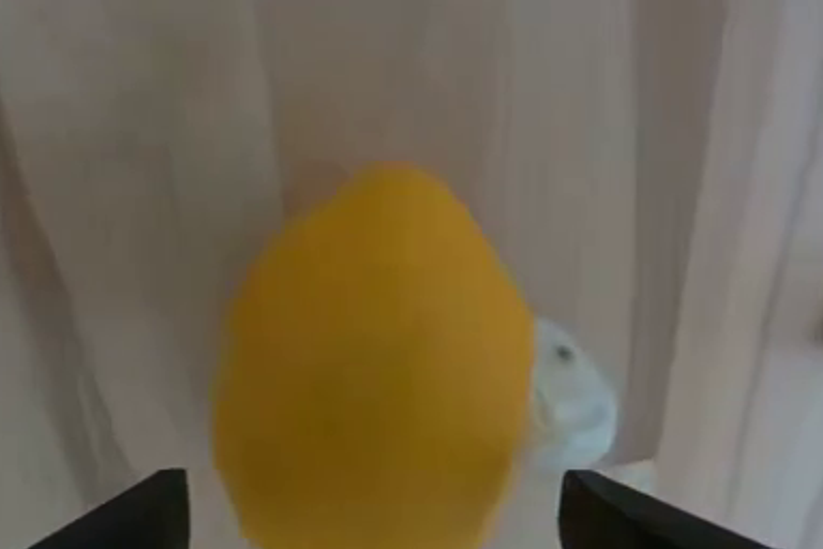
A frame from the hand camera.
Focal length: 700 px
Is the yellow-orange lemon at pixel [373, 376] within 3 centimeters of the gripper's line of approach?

Yep.

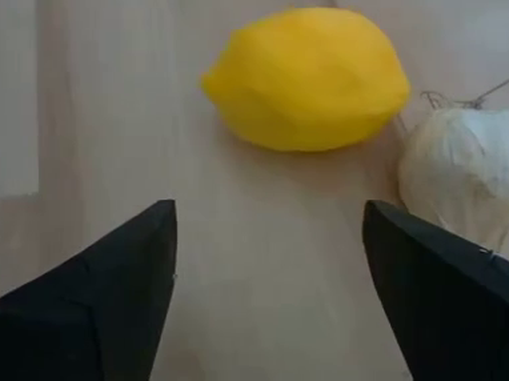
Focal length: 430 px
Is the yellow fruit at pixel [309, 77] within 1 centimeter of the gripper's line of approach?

Nope.

